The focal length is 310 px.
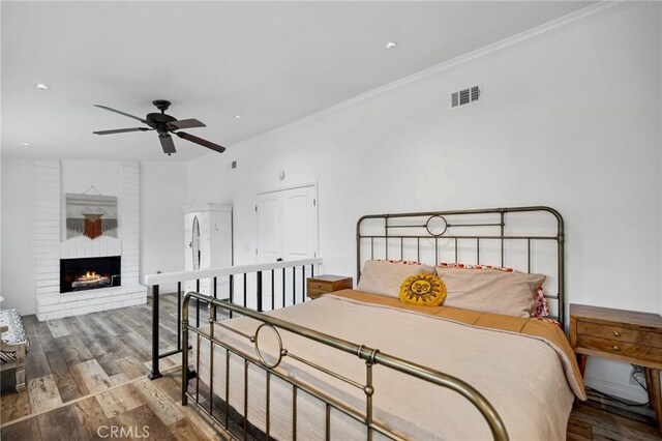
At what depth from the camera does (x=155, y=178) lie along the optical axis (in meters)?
6.45

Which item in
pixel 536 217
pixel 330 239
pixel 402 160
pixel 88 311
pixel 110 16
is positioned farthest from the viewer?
pixel 88 311

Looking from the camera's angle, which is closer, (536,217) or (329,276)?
(536,217)

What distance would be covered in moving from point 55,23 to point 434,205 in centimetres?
326

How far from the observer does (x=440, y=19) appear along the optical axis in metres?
2.27

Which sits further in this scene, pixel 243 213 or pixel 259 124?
pixel 243 213

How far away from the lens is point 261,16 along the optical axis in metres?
2.14

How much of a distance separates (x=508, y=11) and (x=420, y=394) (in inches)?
102

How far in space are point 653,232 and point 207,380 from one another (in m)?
3.17

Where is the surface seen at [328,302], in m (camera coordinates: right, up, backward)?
(-0.02, -0.73, -2.74)

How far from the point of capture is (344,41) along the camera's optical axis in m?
2.49

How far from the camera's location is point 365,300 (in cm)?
274

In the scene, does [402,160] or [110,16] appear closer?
[110,16]

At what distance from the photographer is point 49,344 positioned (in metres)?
3.75

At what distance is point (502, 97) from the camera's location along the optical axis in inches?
105

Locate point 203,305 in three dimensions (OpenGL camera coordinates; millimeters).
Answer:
(-2174, -1452, -5242)

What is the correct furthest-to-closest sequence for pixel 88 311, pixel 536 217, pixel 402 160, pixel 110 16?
pixel 88 311
pixel 402 160
pixel 536 217
pixel 110 16

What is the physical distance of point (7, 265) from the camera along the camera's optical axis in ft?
16.4

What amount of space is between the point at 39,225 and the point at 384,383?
6420mm

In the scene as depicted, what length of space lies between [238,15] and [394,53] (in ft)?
4.37

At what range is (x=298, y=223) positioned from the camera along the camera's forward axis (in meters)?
4.39

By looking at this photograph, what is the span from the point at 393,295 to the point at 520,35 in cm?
242

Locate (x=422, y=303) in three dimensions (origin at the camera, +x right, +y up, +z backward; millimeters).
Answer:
(765, -696, -2574)
